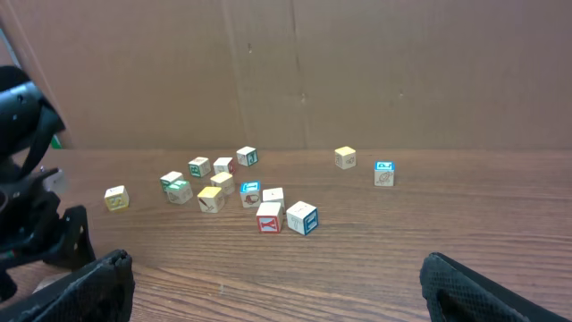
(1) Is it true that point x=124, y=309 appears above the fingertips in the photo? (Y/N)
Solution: N.
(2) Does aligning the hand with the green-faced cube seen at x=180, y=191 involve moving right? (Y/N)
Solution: N.
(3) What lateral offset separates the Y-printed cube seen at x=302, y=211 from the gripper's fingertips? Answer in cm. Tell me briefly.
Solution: Roughly 2.4 centimetres right for the Y-printed cube seen at x=302, y=211.
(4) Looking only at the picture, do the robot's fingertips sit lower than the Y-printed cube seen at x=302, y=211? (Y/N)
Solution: Y.
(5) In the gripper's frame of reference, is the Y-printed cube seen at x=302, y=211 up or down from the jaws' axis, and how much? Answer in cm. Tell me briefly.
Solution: Move the gripper 15.2 centimetres down.
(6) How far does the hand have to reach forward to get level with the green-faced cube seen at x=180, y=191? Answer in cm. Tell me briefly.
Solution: 35.5 centimetres along the approach axis.
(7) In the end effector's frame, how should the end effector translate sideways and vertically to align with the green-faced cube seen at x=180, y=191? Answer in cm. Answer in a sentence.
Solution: It's 18.0 centimetres left and 18.5 centimetres down in the gripper's frame.
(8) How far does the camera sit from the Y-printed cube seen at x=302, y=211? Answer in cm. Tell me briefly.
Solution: 38.7 centimetres or so.
